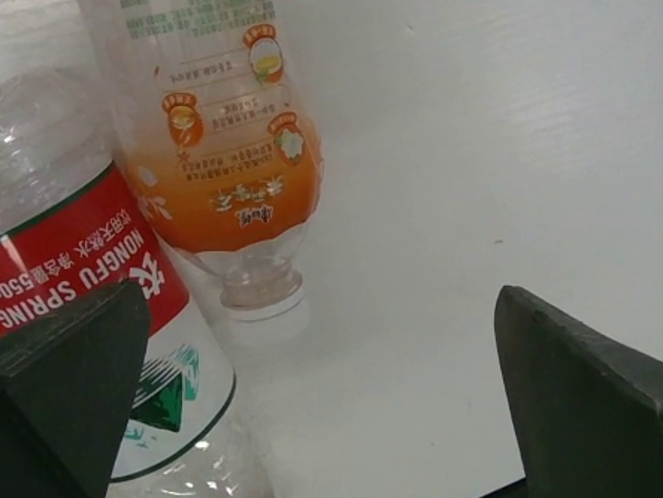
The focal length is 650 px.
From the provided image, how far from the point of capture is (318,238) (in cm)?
27.8

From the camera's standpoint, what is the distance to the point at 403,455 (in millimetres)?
331

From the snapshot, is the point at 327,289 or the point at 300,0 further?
the point at 327,289

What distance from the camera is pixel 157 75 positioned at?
183mm

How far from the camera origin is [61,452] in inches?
4.23

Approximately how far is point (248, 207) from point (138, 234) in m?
0.037

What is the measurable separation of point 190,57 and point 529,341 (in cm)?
12.1

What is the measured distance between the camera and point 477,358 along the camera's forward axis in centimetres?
32.7

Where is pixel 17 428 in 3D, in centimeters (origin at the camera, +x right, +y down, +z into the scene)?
(-4.5, 2.5, 9.3)

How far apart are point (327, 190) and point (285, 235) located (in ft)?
0.208

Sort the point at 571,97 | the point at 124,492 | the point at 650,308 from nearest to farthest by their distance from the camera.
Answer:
the point at 124,492 < the point at 571,97 < the point at 650,308

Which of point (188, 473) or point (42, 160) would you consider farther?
point (188, 473)

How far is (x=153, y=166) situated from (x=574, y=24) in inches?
7.96

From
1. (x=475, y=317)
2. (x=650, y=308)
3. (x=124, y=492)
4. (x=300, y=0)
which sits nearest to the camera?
(x=124, y=492)

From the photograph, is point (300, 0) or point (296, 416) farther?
point (296, 416)

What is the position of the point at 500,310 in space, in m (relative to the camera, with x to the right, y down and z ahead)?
(0.038, 0.014, 0.145)

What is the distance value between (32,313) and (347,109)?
0.143 meters

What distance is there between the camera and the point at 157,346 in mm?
207

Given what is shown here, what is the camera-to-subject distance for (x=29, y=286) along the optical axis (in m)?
0.182

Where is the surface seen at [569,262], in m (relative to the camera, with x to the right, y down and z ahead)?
(0.121, 0.007, 0.327)

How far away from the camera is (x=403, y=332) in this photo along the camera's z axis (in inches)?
12.12

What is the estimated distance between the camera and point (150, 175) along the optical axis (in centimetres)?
19.7

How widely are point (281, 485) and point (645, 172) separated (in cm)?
23.8
